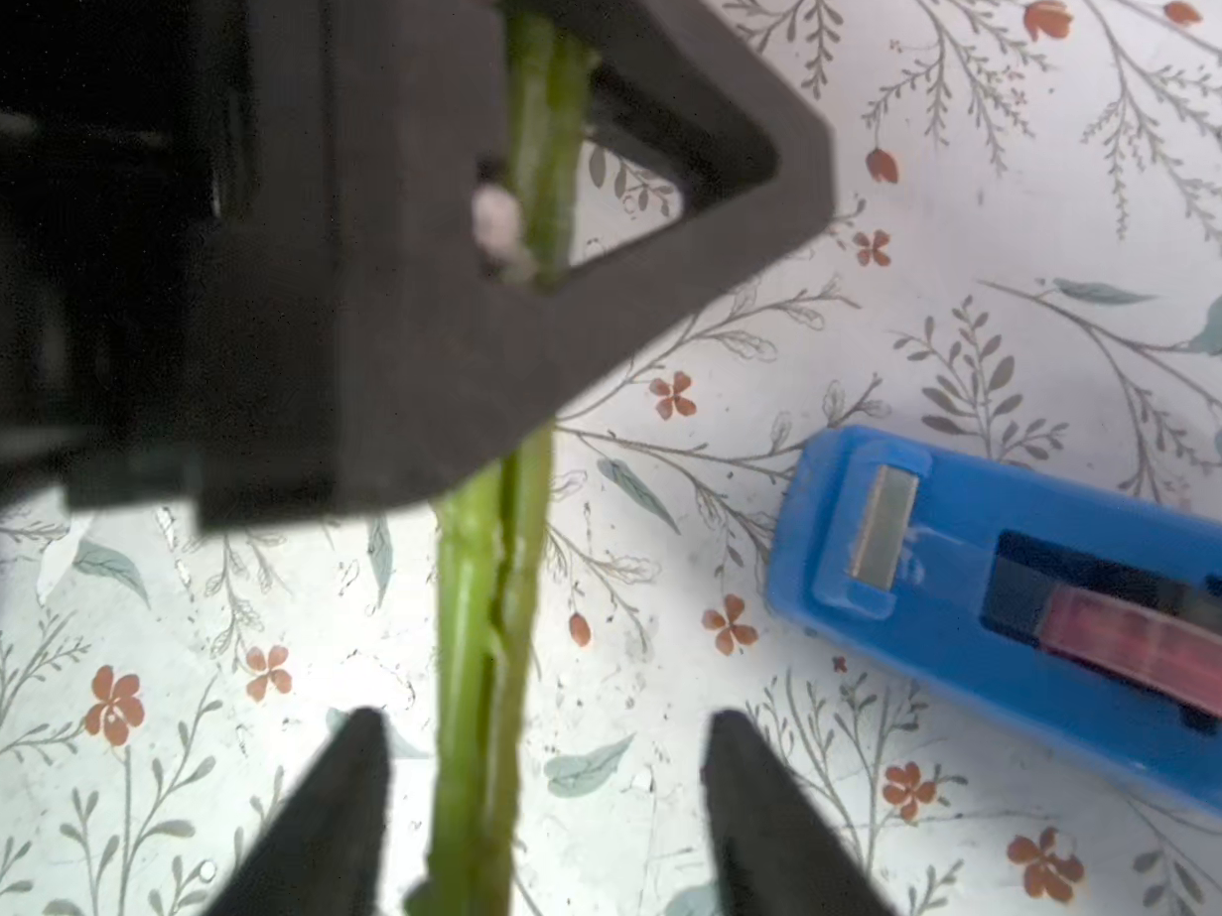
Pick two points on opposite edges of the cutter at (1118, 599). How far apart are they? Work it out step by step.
True size ~ 5.4 cm
Opposite edges: (1063, 751), (1153, 506)
Size in pixels = sqrt((1153 - 1063)**2 + (751 - 506)**2) = 261 px
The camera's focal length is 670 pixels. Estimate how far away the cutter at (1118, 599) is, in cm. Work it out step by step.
Distance from the camera = focal length * true size / size in pixels = 670 * 5.4 / 261 = 13.9 cm
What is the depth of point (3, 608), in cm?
20.3
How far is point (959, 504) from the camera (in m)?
0.16
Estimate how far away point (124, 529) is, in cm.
20.6
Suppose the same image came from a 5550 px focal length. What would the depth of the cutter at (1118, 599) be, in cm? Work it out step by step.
Distance from the camera = focal length * true size / size in pixels = 5550 * 5.4 / 261 = 114.8 cm
